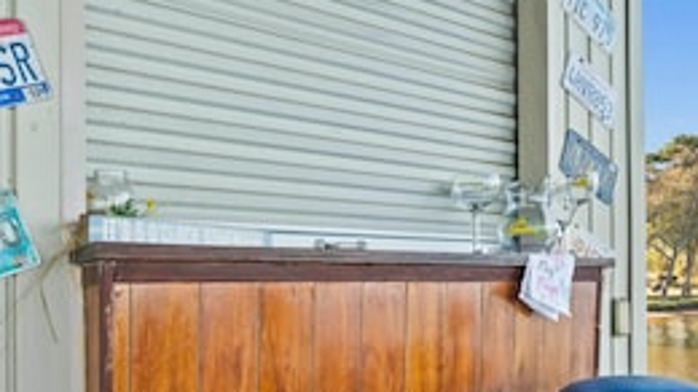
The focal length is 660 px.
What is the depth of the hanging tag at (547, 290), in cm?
195.3
